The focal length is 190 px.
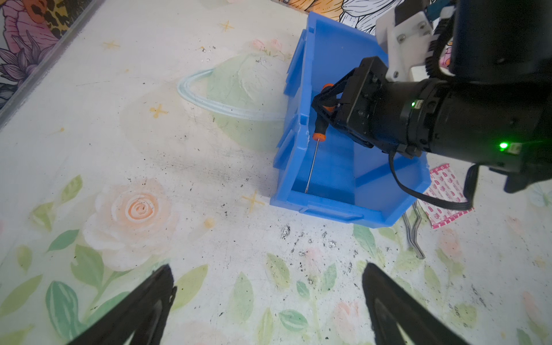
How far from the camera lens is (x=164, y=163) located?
10.37 inches

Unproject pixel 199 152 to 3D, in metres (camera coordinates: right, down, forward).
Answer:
(-0.102, -0.020, 0.280)

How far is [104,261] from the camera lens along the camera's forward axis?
212mm

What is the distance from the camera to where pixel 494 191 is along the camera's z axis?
393mm

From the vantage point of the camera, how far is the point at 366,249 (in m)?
0.288

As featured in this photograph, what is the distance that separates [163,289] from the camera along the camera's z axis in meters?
0.087

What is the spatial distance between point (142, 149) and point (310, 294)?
0.938 ft

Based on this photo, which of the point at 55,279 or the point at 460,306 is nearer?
the point at 55,279

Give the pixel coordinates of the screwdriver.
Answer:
[322, 121]

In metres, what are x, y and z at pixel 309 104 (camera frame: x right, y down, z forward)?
(0.043, -0.064, 0.210)

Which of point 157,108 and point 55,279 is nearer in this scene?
point 55,279

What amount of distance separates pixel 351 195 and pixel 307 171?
3.17 inches

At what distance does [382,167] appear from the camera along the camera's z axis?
0.270 metres

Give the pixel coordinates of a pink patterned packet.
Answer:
[445, 194]

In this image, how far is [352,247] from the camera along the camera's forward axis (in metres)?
0.284

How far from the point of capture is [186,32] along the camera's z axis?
355 mm

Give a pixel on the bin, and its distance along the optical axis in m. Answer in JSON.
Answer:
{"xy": [385, 191], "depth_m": 0.255}

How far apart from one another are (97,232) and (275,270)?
213 millimetres

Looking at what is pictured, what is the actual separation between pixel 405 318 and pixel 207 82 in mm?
350

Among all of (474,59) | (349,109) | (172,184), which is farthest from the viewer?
(172,184)
